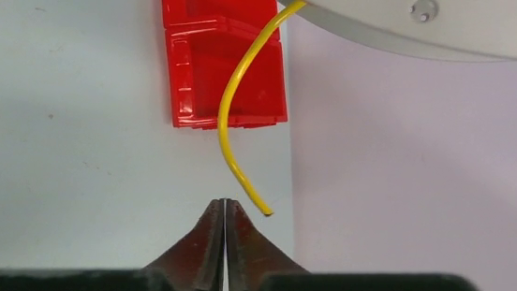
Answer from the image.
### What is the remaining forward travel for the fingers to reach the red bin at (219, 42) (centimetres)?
35.0 cm.

